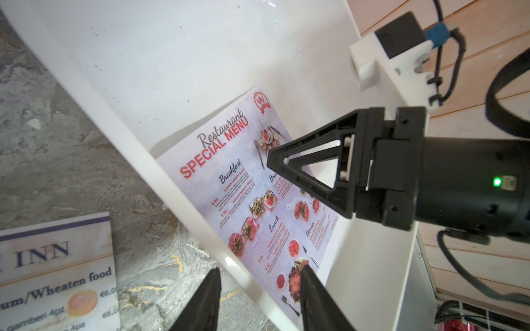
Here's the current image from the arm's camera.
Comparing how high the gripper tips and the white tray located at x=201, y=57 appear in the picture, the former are lower.
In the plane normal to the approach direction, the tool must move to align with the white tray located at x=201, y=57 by 52 mm to the left and 96 mm up.
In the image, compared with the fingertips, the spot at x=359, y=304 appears lower.
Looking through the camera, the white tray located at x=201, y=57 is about 164 mm away.
